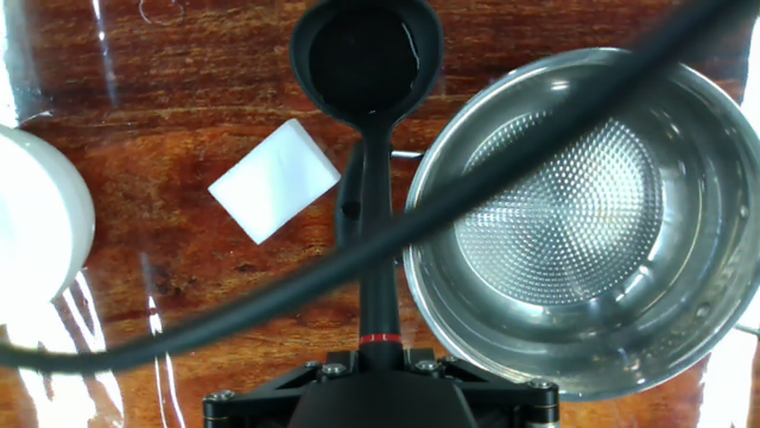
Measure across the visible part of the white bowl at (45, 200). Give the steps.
Physical size: about 13.8 cm
Edge pixels: (47, 143), (47, 301)
Size in pixels = 301 - 143 = 158 px
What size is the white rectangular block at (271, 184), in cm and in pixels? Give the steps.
Physical size: about 10.3 cm
Edge pixels: (233, 216), (317, 147)
Size in pixels = sqrt((317 - 233)^2 + (216 - 147)^2) = 109 px
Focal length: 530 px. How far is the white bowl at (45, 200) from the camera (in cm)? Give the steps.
Distance = focal length * physical size / size in pixels = 530 * 13.8 / 158 = 46.3 cm
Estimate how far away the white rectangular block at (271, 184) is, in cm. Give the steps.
Distance = focal length * physical size / size in pixels = 530 * 10.3 / 109 = 50.1 cm
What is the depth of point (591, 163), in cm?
48.9
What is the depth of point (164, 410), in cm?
59.4
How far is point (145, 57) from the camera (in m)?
0.49
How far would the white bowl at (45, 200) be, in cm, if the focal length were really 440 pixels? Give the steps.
Distance = focal length * physical size / size in pixels = 440 * 13.8 / 158 = 38.4 cm
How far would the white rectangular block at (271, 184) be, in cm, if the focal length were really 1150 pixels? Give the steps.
Distance = focal length * physical size / size in pixels = 1150 * 10.3 / 109 = 108.7 cm
